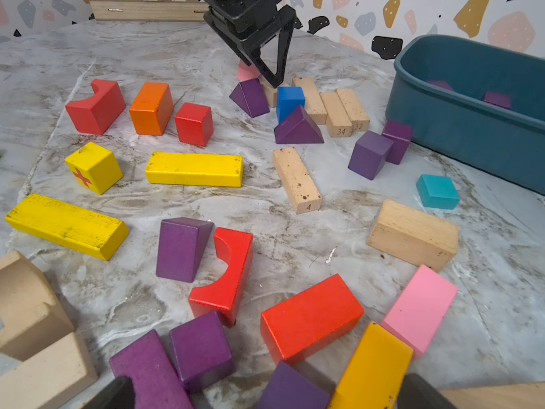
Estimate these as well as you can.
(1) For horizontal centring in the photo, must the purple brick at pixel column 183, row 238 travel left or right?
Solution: Right
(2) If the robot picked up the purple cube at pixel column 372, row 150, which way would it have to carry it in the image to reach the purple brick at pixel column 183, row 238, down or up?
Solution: Down
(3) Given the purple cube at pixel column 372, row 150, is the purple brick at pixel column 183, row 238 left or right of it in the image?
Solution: Left
